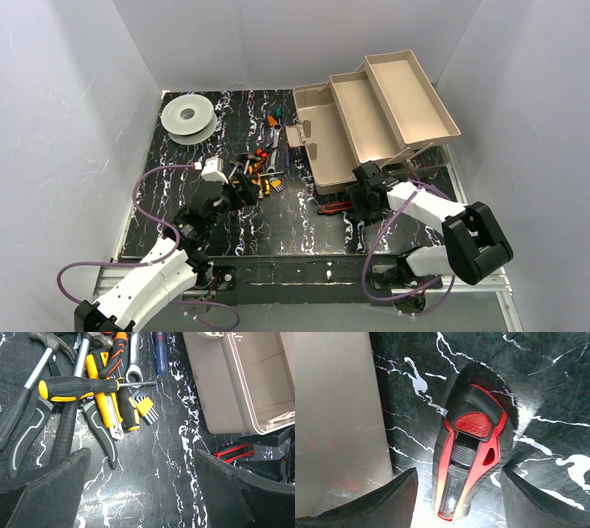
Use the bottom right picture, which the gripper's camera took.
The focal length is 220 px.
**What left-right shift would put the TCP in line with the red-and-black utility knife at pixel (x=469, y=447)?**
Right 0.006 m.

